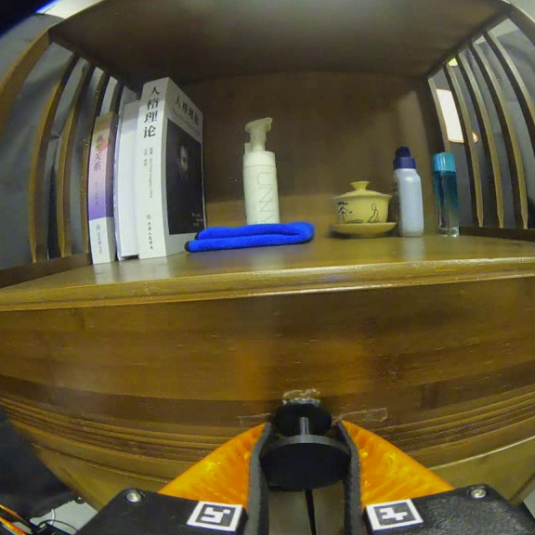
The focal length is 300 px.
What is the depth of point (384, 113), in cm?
42.2
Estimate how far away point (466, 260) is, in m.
0.133
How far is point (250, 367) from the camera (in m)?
0.136
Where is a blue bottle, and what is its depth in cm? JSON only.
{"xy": [440, 161], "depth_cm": 36.0}
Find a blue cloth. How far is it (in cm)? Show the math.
Location: (267, 233)
Edge pixels: (194, 240), (313, 230)
Span in pixels = √((313 − 194)² + (240 − 230)²) = 119 px
Actual span ≈ 13.6 cm
Depth = focal length × actual span ÷ span in pixels = 300 × 13.6 ÷ 119 = 34.3 cm
